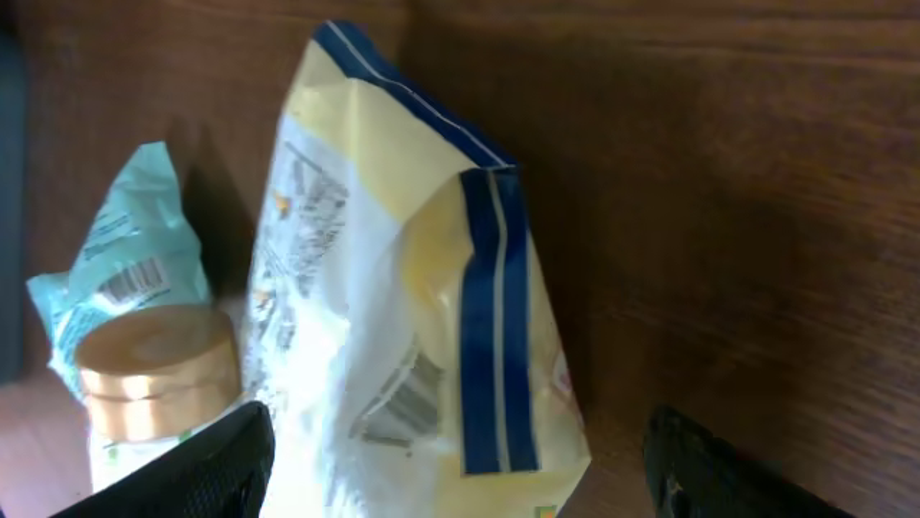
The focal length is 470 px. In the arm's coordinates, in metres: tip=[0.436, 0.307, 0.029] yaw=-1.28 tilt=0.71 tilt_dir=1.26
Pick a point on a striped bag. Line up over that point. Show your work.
Striped bag: at (419, 289)
Spot straight below the gripper: (539, 380)
Offset right in the image ≈ -0.005 m
Offset up in the image ≈ 0.029 m
Image right, in the arm's axes = (cos(yaw), sin(yaw)) = (cos(-1.28), sin(-1.28)) = (0.287, -0.958)
Image up, in the arm's axes = (-sin(yaw), cos(yaw)) = (0.958, 0.287)
Move = offset right × image right + offset up × image up = -0.005 × (0.287, -0.958) + 0.029 × (0.958, 0.287) = (0.026, 0.013) m
Target = tip + move = (0.436, 0.307) + (0.026, 0.013) = (0.462, 0.320) m
Length of the move = √(0.026² + 0.013²) = 0.029 m
Lined up before moving (within 0.02 m)? 0.029 ≥ 0.02, so no
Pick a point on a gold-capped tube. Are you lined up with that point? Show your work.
Gold-capped tube: at (151, 373)
Spot straight below the gripper: (539, 380)
Offset right in the image ≈ -0.121 m
Offset up in the image ≈ -0.008 m
Image right, in the arm's axes = (cos(yaw), sin(yaw)) = (cos(-1.28), sin(-1.28)) = (0.287, -0.958)
Image up, in the arm's axes = (-sin(yaw), cos(yaw)) = (0.958, 0.287)
Move = offset right × image right + offset up × image up = -0.121 × (0.287, -0.958) + (-0.008) × (0.958, 0.287) = (-0.042, 0.114) m
Target = tip + move = (0.436, 0.307) + (-0.042, 0.114) = (0.394, 0.421) m
Length of the move = √((-0.042)² + 0.114²) = 0.121 m
Lined up (within 0.02 m)? 0.121 ≥ 0.02, so no
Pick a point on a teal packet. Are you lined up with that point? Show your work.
Teal packet: at (122, 266)
Spot straight below the gripper: (539, 380)
Offset right in the image ≈ -0.173 m
Offset up in the image ≈ 0.026 m
Image right, in the arm's axes = (cos(yaw), sin(yaw)) = (cos(-1.28), sin(-1.28)) = (0.287, -0.958)
Image up, in the arm's axes = (-sin(yaw), cos(yaw)) = (0.958, 0.287)
Move = offset right × image right + offset up × image up = -0.173 × (0.287, -0.958) + 0.026 × (0.958, 0.287) = (-0.025, 0.173) m
Target = tip + move = (0.436, 0.307) + (-0.025, 0.173) = (0.411, 0.480) m
Length of the move = √((-0.025)² + 0.173²) = 0.175 m
Lined up (within 0.02 m)? 0.175 ≥ 0.02, so no
